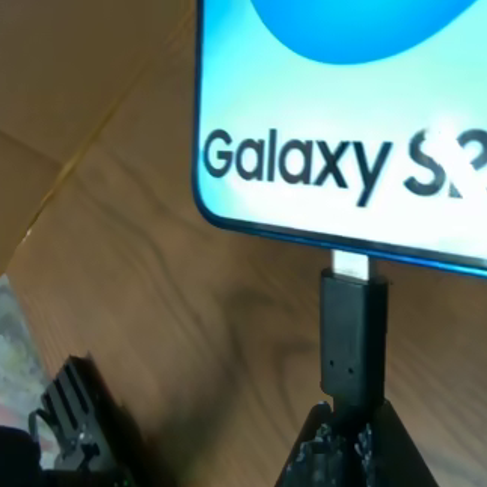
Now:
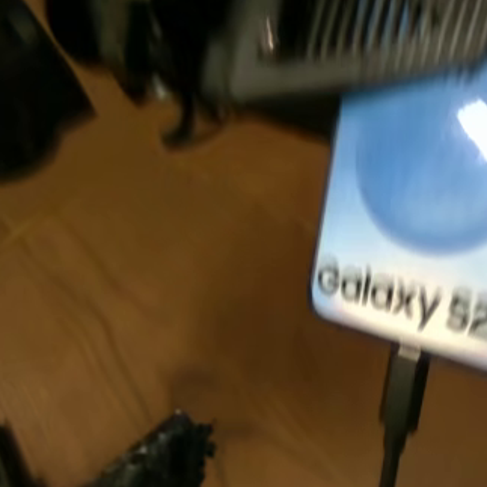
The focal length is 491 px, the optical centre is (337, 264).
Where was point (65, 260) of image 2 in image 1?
[113, 188]
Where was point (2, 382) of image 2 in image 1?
[79, 316]
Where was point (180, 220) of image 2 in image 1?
hidden
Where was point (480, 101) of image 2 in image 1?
out of view
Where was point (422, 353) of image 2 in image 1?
moved
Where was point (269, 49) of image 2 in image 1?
out of view
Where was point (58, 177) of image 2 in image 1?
[91, 102]
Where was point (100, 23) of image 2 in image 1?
out of view
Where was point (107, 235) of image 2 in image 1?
[146, 155]
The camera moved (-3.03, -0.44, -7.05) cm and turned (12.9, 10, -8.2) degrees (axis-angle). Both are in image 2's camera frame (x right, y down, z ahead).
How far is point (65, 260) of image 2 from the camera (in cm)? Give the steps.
Match in image 1: (113, 188)
Lens distortion: small
With the camera's turn undone = (113, 188) rotated by (-12.9, -10, 8.2) degrees = (11, 257)
Parallax in x = 11 − 65 = -54 px
Pixels from centre = 11 − 337 = -326 px
Depth = (focal length × move right − pixels from centre × move ahead) ÷ parallax = (491 × (-3.03) − (-326) × (-7.05)) ÷ (-54) = (-1487.73 − 2298.3) ÷ (-54) = -3786.03 ÷ (-54) = 70.1 cm
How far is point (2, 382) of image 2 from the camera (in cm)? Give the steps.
Match in image 1: (79, 316)
Lens distortion: small
With the camera's turn undone = (79, 316) rotated by (-12.9, -10, 8.2) degrees = (-73, 395)
Parallax in x = -73 − 2 = -75 px
Pixels from centre = -73 − 337 = -410 px
Depth = (focal length × move right − pixels from centre × move ahead) ÷ parallax = (491 × (-3.03) − (-410) × (-7.05)) ÷ (-75) = (-1487.73 − 2890.5) ÷ (-75) = -4378.23 ÷ (-75) = 58.4 cm
